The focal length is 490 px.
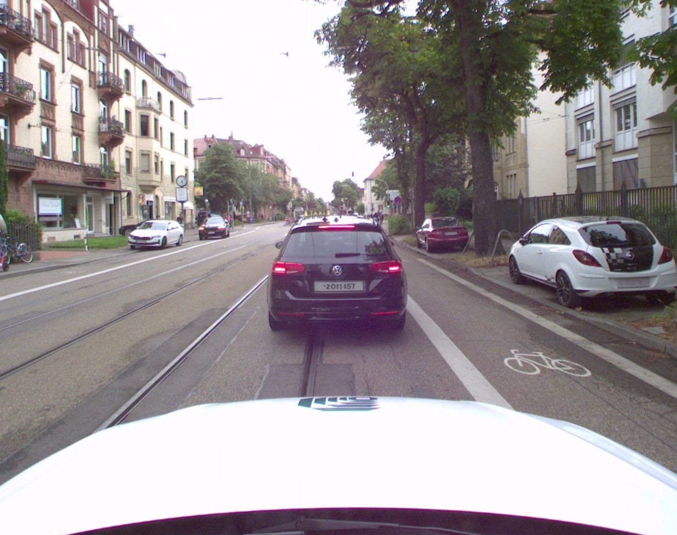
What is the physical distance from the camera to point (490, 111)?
15.2 metres

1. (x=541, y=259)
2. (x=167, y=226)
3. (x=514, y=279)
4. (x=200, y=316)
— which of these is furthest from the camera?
(x=167, y=226)

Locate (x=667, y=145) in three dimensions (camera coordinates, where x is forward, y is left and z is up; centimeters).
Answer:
(2147, -1470, 540)

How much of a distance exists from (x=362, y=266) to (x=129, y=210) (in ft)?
132

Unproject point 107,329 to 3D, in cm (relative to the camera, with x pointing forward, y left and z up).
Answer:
(685, 321, -82)

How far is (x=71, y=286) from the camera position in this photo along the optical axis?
11.3 meters

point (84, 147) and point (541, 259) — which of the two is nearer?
point (541, 259)

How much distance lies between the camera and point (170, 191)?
1997 inches

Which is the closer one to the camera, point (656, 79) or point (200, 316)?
point (656, 79)

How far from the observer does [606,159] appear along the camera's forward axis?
2574 cm

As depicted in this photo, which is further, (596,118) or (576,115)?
(576,115)

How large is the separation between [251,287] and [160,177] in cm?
3830

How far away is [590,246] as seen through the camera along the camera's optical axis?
7890 millimetres

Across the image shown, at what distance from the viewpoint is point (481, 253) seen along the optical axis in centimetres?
1440

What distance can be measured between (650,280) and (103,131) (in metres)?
38.3

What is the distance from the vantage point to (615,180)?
25.1 meters

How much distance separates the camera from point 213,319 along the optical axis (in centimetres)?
743

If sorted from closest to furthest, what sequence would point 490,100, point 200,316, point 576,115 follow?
point 200,316
point 490,100
point 576,115

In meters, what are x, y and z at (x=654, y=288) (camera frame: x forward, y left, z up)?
(7.74, -4.93, -0.28)

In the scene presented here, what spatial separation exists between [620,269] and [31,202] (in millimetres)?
29706

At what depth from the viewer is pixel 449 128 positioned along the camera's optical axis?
2421 centimetres

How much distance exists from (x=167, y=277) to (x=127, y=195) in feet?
106

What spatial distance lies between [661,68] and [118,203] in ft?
130
